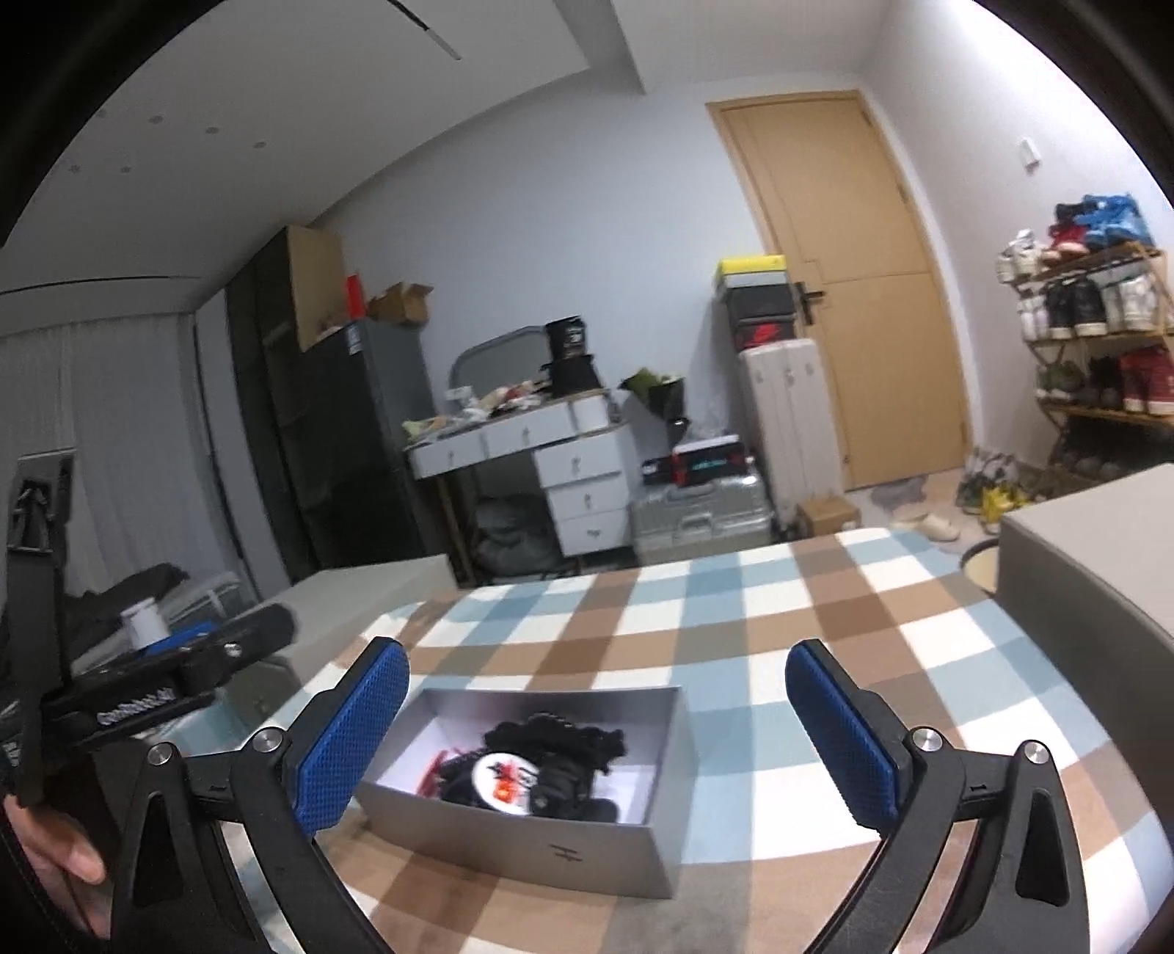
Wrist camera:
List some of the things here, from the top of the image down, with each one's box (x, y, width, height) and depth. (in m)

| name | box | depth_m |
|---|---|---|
| wooden door | [711, 93, 258, 394] | 1.621 |
| cardboard box | [285, 225, 61, 126] | 2.087 |
| yellow box | [718, 255, 69, 22] | 1.495 |
| cardboard box | [368, 282, 66, 43] | 2.109 |
| white suitcase | [740, 339, 103, 186] | 1.489 |
| silver suitcase | [631, 468, 142, 97] | 1.460 |
| cardboard box | [798, 497, 63, 39] | 1.355 |
| gray open box | [355, 687, 342, 211] | 0.143 |

